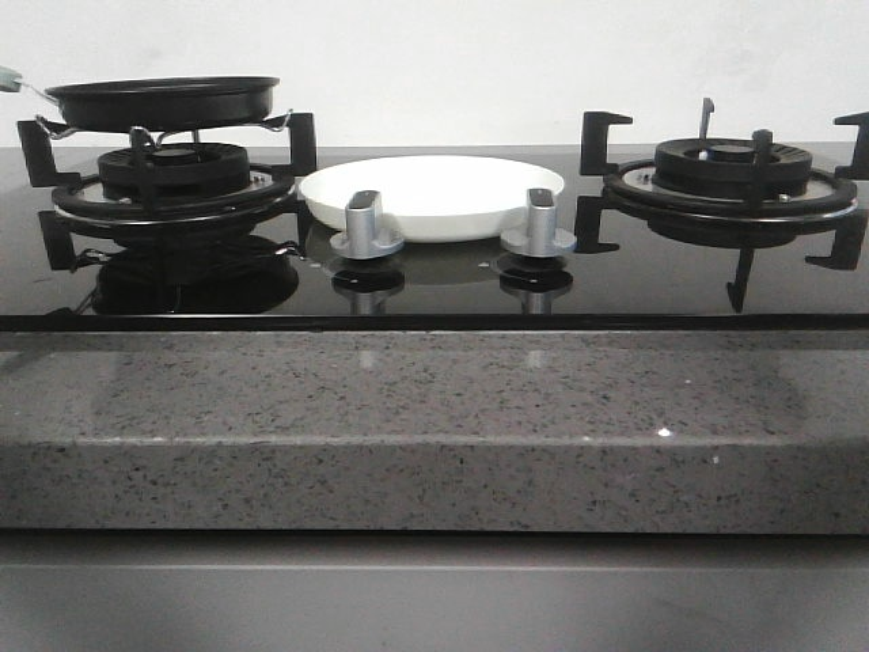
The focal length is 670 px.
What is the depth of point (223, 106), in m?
0.460
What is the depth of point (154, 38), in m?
0.753
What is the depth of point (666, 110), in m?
0.770
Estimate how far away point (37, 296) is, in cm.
87.0
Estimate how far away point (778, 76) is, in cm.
75.4
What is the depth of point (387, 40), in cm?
74.8
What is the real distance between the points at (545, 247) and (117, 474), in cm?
22.3
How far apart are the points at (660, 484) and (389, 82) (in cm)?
63.8
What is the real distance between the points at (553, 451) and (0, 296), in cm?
89.0
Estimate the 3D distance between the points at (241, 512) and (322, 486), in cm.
3.3
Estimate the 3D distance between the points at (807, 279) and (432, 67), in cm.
53.0
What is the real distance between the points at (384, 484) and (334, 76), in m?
0.632
